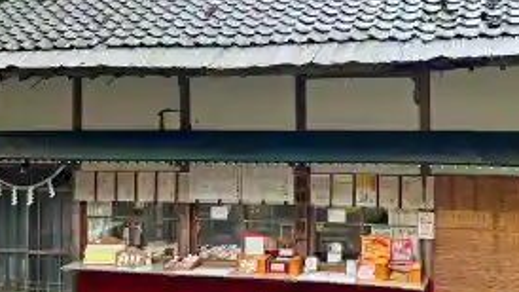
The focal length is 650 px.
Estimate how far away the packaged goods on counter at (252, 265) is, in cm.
848.4
